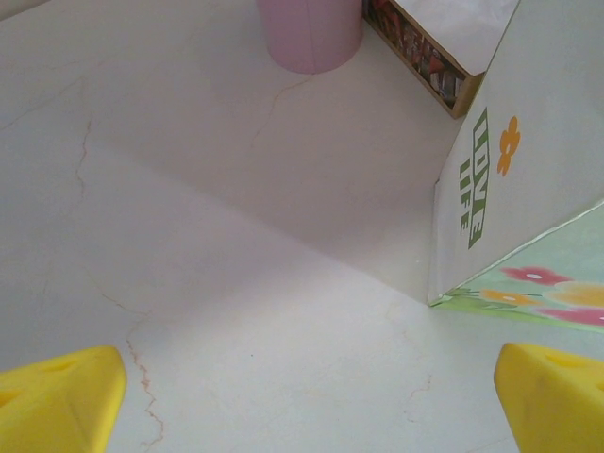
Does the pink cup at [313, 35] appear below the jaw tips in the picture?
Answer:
No.
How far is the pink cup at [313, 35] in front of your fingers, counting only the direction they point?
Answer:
12.6 inches.
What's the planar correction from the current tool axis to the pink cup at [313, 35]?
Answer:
Right: 0.3 inches; up: 3.3 inches.
